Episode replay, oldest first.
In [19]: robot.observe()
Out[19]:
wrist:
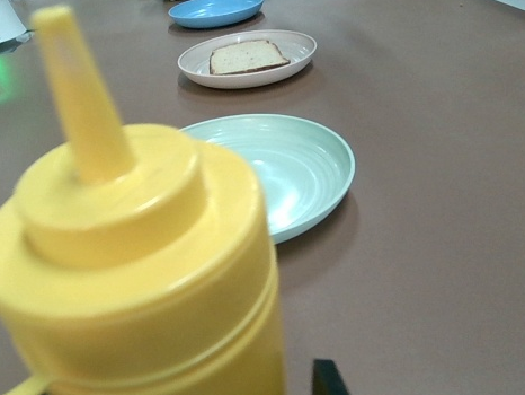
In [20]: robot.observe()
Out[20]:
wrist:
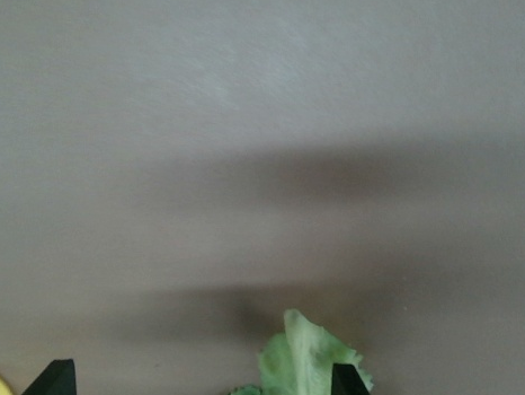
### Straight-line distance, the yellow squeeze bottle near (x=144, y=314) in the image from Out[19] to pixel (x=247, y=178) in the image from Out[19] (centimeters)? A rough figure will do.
My estimate is 4 centimetres.

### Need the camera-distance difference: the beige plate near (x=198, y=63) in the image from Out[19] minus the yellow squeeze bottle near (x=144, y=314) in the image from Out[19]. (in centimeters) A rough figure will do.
Something like 58 centimetres.

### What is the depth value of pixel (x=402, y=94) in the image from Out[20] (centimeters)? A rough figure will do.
22 centimetres or so.

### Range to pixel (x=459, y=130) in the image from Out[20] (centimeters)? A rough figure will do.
Roughly 22 centimetres from the viewpoint.

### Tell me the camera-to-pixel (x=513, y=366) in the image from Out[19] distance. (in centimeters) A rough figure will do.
Somewhere near 23 centimetres.

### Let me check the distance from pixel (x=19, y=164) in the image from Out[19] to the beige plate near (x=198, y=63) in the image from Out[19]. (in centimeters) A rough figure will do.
Just about 30 centimetres.

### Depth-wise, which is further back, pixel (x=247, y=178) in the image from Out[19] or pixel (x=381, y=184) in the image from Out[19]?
Pixel (x=381, y=184) in the image from Out[19] lies farther out.

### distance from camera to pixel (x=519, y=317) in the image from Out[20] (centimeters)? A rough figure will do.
I'd say 23 centimetres.

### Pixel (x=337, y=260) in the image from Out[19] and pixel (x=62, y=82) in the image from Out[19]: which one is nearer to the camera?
Pixel (x=62, y=82) in the image from Out[19], it seems.

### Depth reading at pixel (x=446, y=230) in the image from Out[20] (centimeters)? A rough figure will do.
Around 22 centimetres.

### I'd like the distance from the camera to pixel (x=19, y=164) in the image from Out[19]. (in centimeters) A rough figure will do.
Looks like 47 centimetres.

